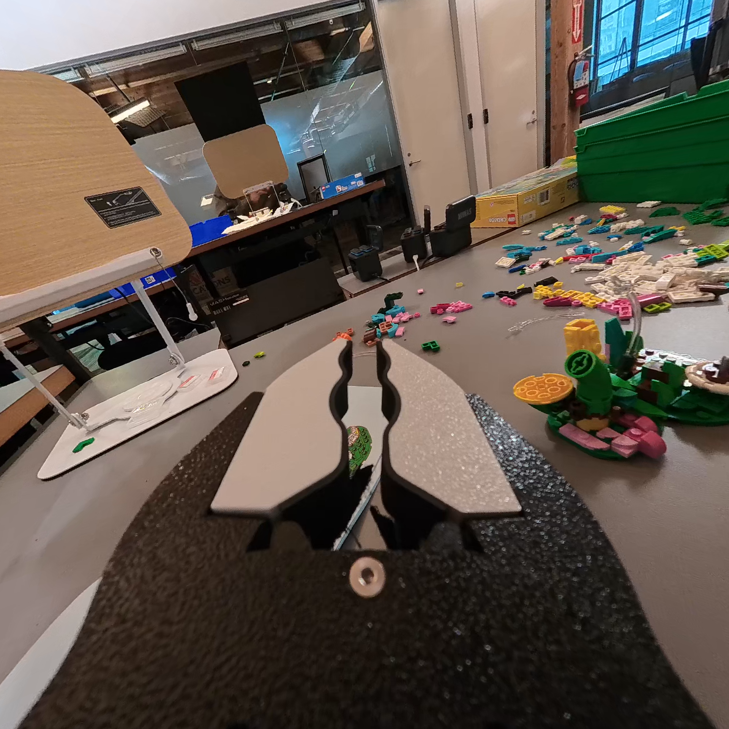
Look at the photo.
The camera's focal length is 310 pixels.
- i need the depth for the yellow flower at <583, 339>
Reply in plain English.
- It's about 16.9 cm away.
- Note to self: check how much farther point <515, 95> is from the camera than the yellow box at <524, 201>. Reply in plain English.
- Point <515, 95> sits 337.5 cm further back.
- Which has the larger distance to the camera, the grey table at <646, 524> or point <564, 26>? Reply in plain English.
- Point <564, 26> is more distant.
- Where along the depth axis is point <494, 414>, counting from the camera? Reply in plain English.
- Maybe 8.8 cm.
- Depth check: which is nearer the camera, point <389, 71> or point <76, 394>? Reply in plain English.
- The closer one is point <76, 394>.
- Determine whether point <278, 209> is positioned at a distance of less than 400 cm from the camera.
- yes
